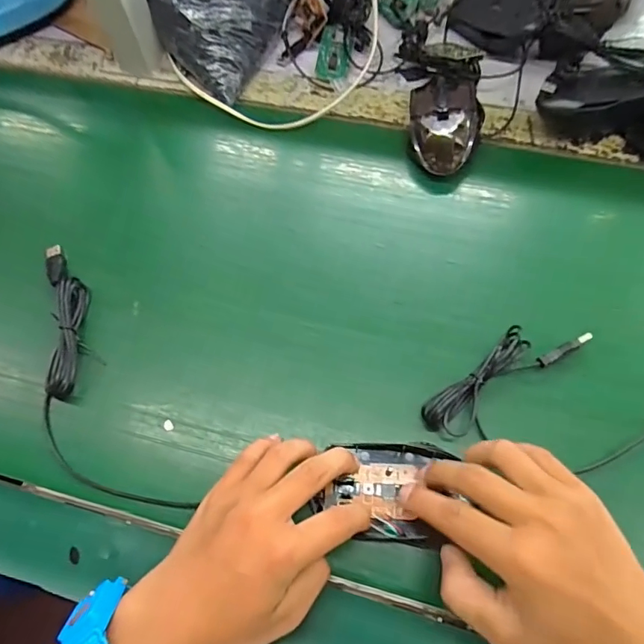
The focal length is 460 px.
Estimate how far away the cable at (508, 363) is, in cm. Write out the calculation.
Opposite edges: (423, 424), (592, 334)
Actual span ≈ 14.1 cm
Span in pixels = √((592 - 423)² + (424 - 334)²) = 191 px
Depth = focal length × actual span / span in pixels = 460 × 14.1 / 191 = 34.0 cm
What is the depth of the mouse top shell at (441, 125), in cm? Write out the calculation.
Opposite edges: (442, 75), (442, 177)
Actual span ≈ 9.6 cm
Span in pixels = 177 - 75 = 102 px
Depth = focal length × actual span / span in pixels = 460 × 9.6 / 102 = 43.3 cm
